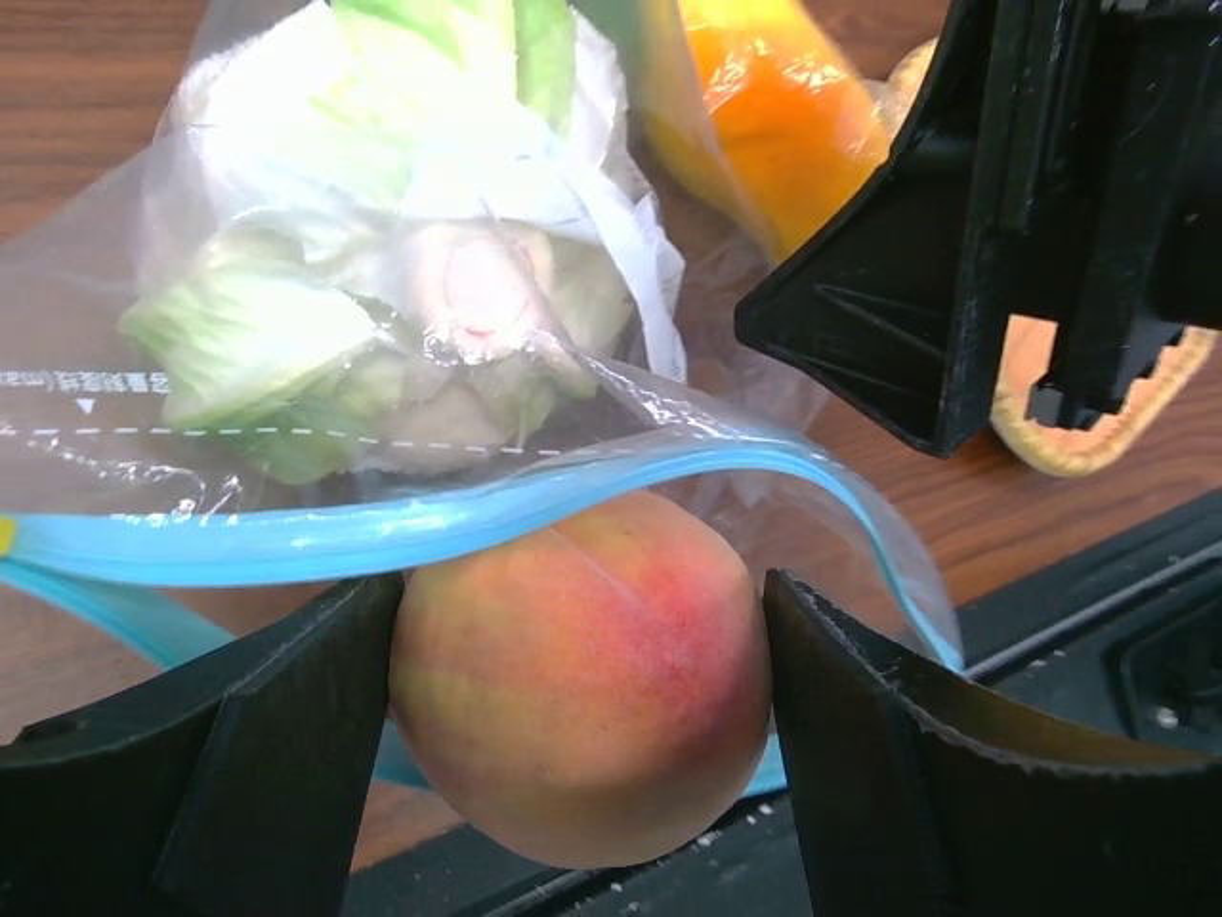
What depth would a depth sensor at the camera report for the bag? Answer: 138mm.
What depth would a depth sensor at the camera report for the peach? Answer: 111mm.
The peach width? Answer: 62mm.
